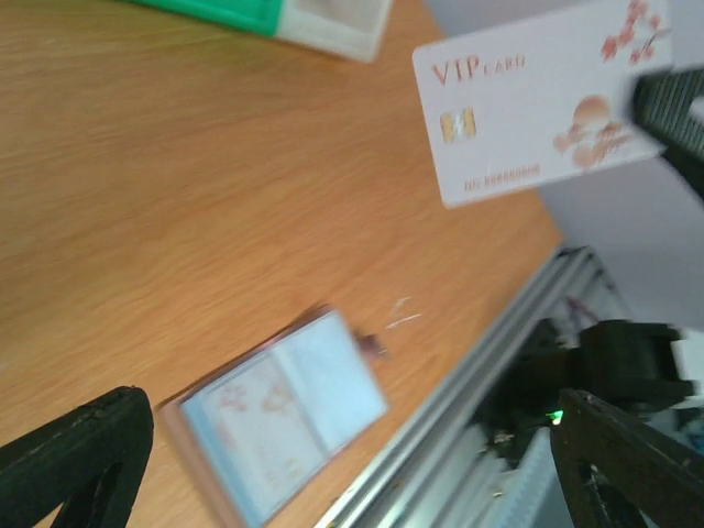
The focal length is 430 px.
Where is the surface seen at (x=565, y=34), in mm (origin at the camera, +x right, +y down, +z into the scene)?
(71, -73, 139)

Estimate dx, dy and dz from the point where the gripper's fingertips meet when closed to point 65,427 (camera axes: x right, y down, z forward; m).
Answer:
(-0.048, -0.006, -0.024)

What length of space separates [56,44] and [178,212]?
14.9cm

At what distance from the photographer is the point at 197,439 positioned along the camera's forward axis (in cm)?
27.2

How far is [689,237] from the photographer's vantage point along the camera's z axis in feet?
1.959

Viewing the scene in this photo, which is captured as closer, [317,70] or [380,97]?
[317,70]

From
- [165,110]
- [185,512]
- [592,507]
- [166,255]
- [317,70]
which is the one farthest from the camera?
[317,70]

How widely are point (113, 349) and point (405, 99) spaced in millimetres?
429

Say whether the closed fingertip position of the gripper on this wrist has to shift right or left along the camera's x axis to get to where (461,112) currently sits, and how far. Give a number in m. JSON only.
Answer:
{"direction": "right", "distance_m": 0.037}

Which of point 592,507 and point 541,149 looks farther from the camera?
point 541,149

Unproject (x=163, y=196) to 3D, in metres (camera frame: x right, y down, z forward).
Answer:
(-0.138, -0.048, 0.319)

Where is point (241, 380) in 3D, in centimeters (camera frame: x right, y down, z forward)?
(-7.4, 8.2, 29.7)

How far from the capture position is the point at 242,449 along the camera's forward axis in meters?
0.282

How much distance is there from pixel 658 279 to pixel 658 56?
637 mm

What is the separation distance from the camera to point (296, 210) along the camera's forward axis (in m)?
0.385

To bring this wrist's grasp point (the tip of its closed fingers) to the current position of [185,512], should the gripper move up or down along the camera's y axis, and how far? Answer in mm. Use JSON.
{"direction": "down", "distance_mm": 121}

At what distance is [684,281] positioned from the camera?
2.052 ft

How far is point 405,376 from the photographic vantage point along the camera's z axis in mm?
394

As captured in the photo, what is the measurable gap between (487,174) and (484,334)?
0.362m

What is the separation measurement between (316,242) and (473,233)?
22.9 centimetres

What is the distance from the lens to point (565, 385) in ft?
1.378

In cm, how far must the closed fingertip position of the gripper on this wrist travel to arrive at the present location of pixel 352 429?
25.6

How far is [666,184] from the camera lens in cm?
58.3

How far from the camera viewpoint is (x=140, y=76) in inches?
13.37

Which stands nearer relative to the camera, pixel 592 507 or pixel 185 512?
pixel 592 507

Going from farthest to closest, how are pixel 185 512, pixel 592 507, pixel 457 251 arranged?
pixel 457 251, pixel 185 512, pixel 592 507

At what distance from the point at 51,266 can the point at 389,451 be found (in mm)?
286
